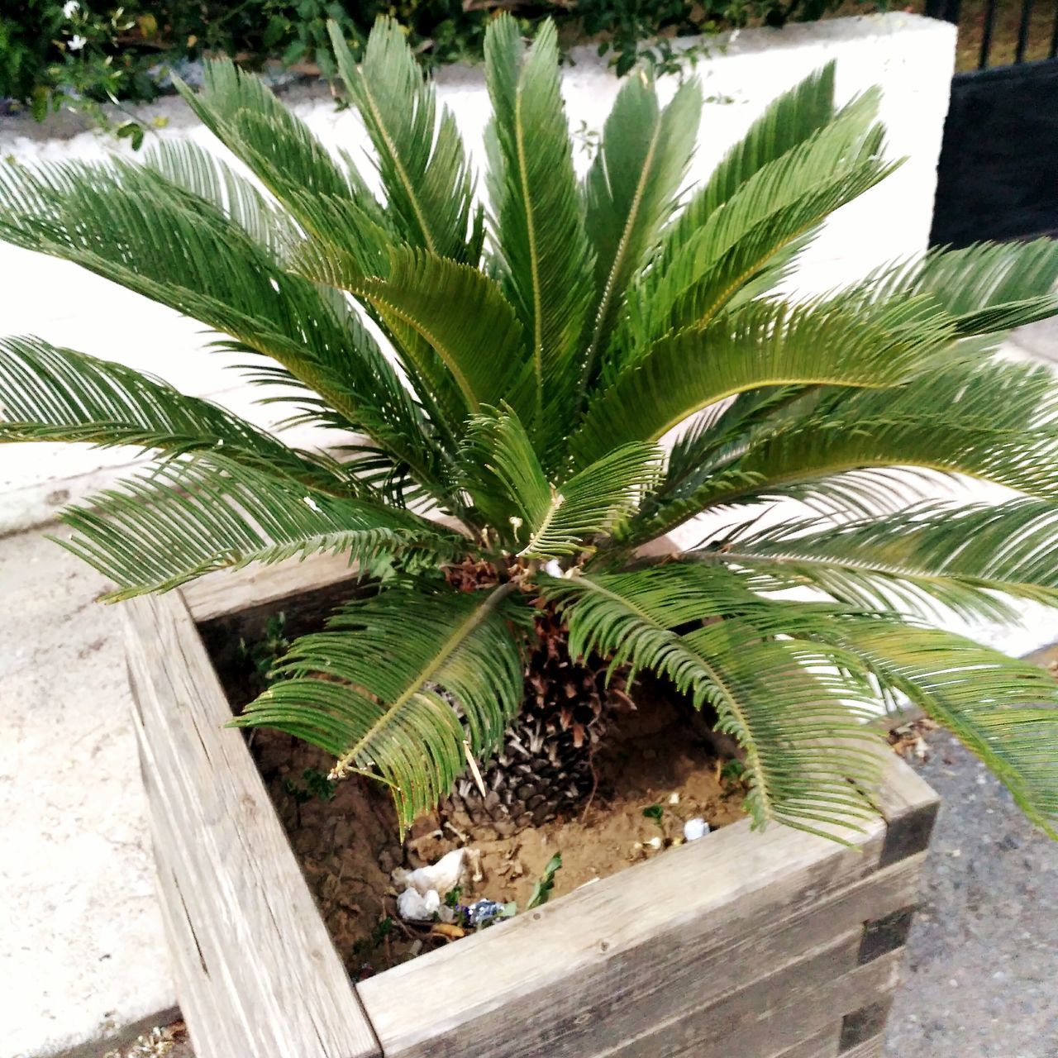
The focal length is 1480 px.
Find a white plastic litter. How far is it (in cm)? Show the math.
Pixel: (434, 874)
Opposite edges: (397, 886), (465, 864)
Apparent span = √((465 - 397)² + (886 - 864)²) = 71 px
Physical span ≈ 8.5 cm
Depth = focal length × physical span / apparent span = 1480 × 8.5 / 71 = 177.2 cm
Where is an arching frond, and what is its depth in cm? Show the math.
Pixel: (539, 212)
Opposite edges: (507, 15), (561, 434)
Apparent span = √((561 - 507)² + (434 - 15)²) = 422 px
Physical span ≈ 47.2 cm
Depth = focal length × physical span / apparent span = 1480 × 47.2 / 422 = 165.5 cm
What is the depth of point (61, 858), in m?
2.235
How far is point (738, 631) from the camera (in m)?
1.452
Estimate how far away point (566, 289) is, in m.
1.644
